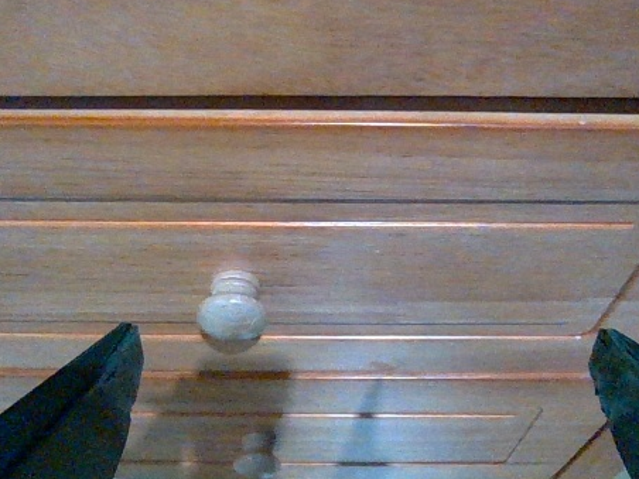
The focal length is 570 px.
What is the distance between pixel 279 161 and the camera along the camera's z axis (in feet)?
0.50

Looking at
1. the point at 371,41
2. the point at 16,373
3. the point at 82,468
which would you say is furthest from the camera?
the point at 16,373

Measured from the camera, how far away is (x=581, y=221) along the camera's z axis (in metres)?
0.17

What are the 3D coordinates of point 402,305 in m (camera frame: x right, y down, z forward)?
(0.029, 0.023, 0.199)

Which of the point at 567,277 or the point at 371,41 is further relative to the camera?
the point at 567,277

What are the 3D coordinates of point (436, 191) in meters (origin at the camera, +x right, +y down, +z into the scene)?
(0.033, -0.014, 0.160)

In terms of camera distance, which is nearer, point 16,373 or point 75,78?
point 75,78

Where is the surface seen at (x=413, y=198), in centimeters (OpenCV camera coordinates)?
(2.7, -1.2, 16.1)

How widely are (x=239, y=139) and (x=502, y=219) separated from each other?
8.0 cm

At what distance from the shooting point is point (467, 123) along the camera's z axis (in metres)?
0.14

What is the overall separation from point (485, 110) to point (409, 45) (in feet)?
0.09

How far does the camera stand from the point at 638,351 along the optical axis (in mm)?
91

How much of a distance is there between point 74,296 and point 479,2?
0.16m

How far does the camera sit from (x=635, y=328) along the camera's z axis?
0.21 meters

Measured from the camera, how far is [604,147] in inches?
5.89

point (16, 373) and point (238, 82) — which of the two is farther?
point (16, 373)

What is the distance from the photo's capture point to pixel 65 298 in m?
0.20

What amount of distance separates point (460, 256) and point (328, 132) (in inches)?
2.49

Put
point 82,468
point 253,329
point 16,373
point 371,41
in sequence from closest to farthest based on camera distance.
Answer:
point 82,468
point 371,41
point 253,329
point 16,373

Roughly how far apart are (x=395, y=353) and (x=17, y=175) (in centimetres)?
14.6

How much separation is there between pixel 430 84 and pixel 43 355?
0.18m

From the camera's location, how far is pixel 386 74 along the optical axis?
0.14 meters

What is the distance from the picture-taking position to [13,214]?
166mm
